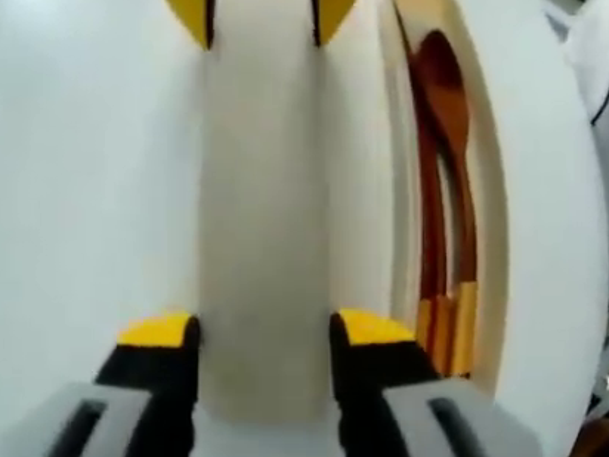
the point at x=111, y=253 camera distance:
4.9 in.
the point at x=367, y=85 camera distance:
5.8 in.
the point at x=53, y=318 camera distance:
4.6 in.
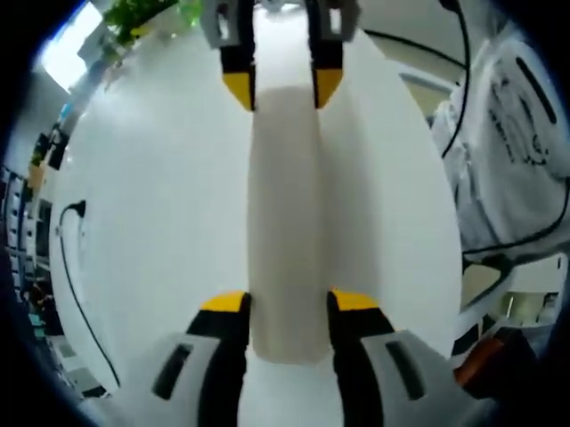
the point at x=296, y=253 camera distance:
4.6 in.
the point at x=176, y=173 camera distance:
7.1 in.
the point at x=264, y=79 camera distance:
7.8 in.
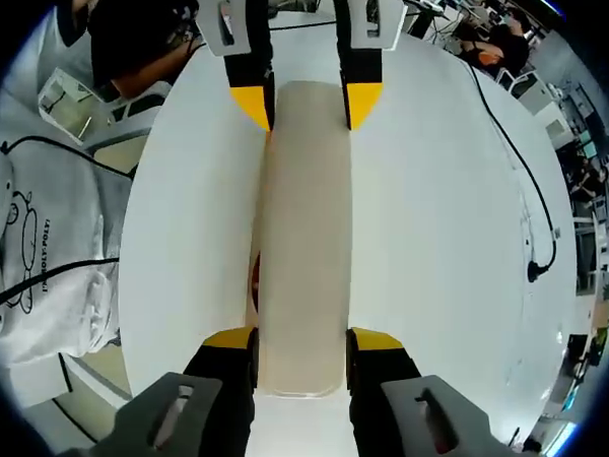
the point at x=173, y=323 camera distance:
6.4 in.
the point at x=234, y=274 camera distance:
7.0 in.
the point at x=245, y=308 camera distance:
6.8 in.
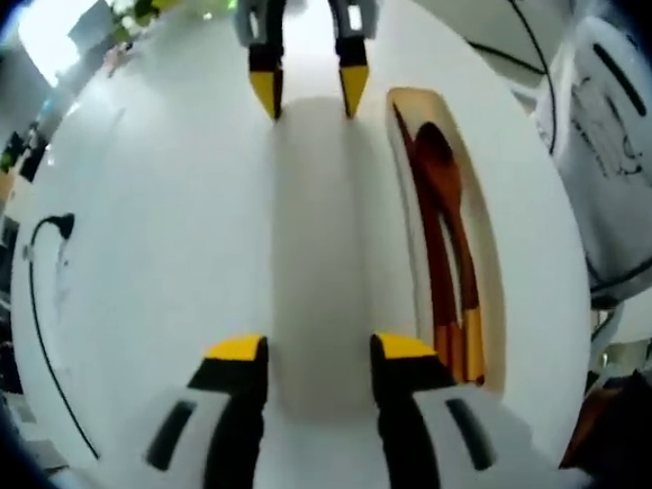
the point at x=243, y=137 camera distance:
6.9 in.
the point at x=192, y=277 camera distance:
5.6 in.
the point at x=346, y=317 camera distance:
5.2 in.
